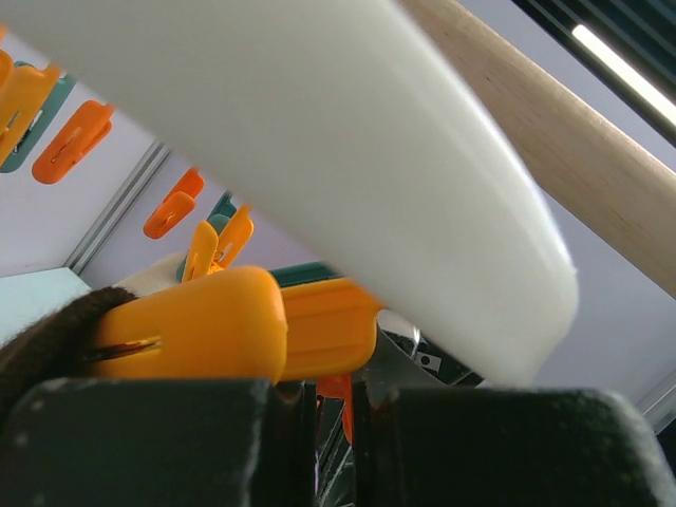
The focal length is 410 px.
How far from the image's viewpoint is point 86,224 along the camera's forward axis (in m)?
0.791

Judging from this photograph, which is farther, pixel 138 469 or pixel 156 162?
pixel 156 162

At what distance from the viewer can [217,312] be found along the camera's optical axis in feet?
0.209

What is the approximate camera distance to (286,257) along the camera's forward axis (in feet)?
2.676

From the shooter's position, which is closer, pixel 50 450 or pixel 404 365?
pixel 50 450

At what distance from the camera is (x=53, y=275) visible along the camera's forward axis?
30.66 inches

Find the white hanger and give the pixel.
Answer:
(317,137)

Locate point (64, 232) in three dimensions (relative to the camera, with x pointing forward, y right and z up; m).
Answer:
(0.752, -0.511, 0.040)

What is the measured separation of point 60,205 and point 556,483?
0.826 metres

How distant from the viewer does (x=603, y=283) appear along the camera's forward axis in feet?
2.359

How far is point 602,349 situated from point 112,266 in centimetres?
96.3

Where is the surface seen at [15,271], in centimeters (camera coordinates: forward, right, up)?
(71.1, -57.0, -3.0)

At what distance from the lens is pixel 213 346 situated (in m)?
0.063

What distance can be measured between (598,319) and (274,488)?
835 mm

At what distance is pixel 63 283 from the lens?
78.0 cm

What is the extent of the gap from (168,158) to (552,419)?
0.880 meters

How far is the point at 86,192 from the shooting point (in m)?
0.723

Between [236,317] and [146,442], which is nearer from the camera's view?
[146,442]
